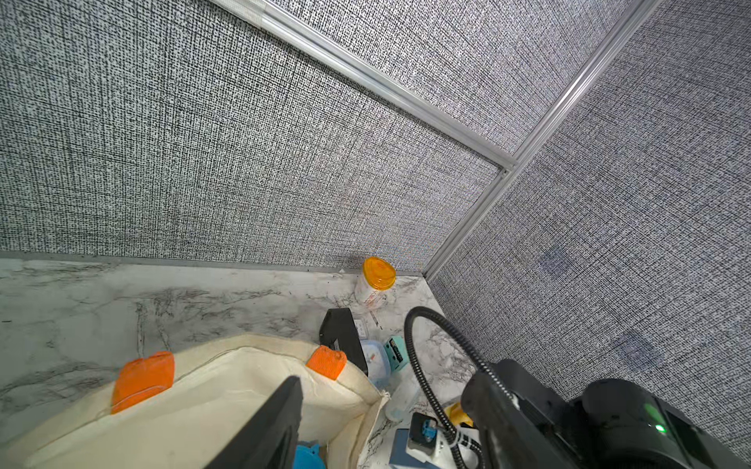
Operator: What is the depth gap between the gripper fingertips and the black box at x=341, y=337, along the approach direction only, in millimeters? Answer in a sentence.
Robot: Along the tool axis, the black box at x=341, y=337 sits beyond the tool tip by 299 millimeters.
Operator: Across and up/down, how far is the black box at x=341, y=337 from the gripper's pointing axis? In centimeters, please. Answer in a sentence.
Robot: To line the gripper up with the black box at x=341, y=337 in its own frame, it should move 8.0 centimeters to the left and 28.9 centimeters down.
